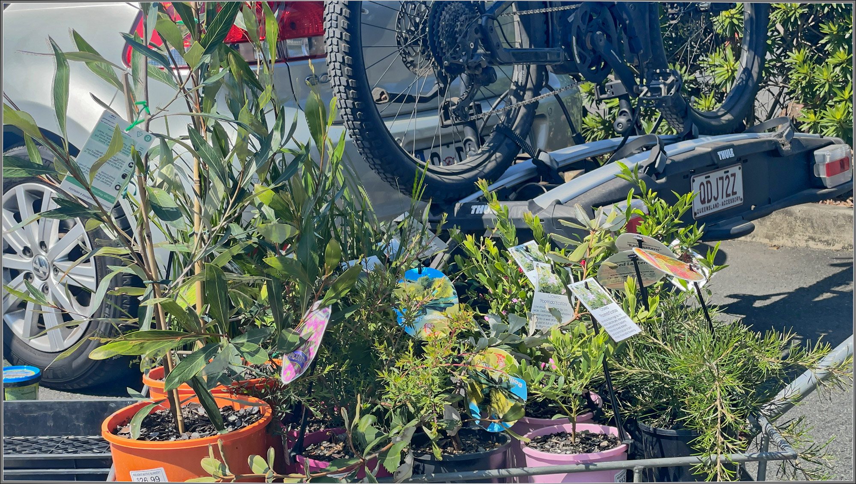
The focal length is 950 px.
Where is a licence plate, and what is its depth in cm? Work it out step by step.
Pixel: (717, 190)
Endpoints: (692, 208), (742, 172)
Span in pixels = √((742 − 692)² + (208 − 172)²) = 62 px
True span ≈ 13.4 cm
Depth = focal length × true span / span in pixels = 950 × 13.4 / 62 = 205.3 cm
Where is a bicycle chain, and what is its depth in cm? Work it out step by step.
Pixel: (518, 104)
Endpoints: (458, 121), (578, 84)
Span in pixels = √((578 − 458)² + (121 − 84)²) = 126 px
True span ≈ 27.8 cm
Depth = focal length × true span / span in pixels = 950 × 27.8 / 126 = 209.6 cm
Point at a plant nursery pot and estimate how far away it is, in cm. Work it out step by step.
Pixel: (187, 390)
Endpoints: (144, 383), (278, 383)
Span in pixels = 278 − 144 = 134 px
True span ≈ 18.8 cm
Depth = focal length × true span / span in pixels = 950 × 18.8 / 134 = 133.3 cm
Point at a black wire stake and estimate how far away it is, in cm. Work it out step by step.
Pixel: (609, 386)
Endpoints: (585, 284), (623, 441)
Span in pixels = √((623 − 585)² + (441 − 284)²) = 162 px
True span ≈ 21.7 cm
Depth = focal length × true span / span in pixels = 950 × 21.7 / 162 = 127.3 cm
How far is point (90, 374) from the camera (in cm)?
207.8
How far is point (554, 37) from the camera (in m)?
2.211
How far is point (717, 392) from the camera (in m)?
1.191
